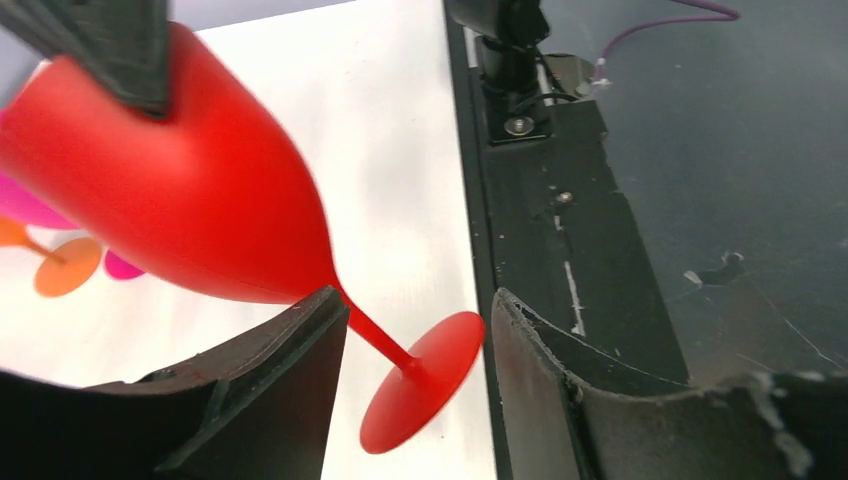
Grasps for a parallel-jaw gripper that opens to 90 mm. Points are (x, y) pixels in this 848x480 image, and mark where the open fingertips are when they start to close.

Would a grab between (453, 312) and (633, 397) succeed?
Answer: No

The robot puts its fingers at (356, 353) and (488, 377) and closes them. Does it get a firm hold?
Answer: Yes

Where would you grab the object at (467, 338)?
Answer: [[382, 305], [464, 463]]

